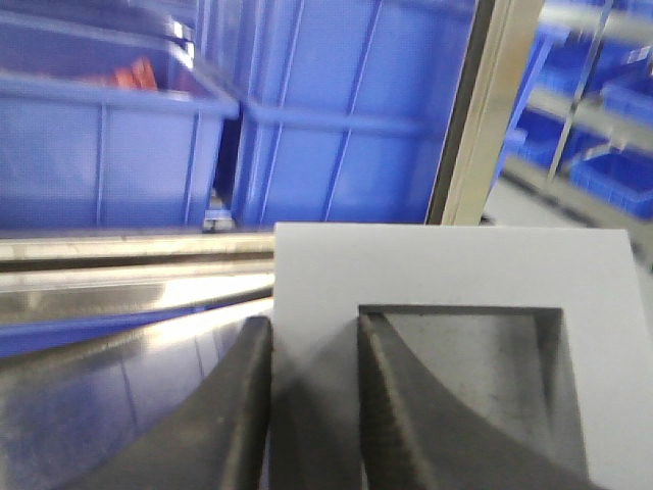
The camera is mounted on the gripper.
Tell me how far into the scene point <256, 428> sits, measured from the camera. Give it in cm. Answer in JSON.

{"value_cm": 9.0}

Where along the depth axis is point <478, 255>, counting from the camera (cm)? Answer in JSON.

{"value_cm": 12.2}

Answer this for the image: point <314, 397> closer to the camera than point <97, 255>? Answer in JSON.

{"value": true}

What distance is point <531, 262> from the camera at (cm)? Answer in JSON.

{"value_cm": 12.3}

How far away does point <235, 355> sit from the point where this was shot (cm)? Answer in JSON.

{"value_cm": 9.6}

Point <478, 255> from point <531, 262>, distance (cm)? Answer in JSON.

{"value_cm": 1.3}

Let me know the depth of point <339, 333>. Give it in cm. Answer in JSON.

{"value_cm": 11.4}

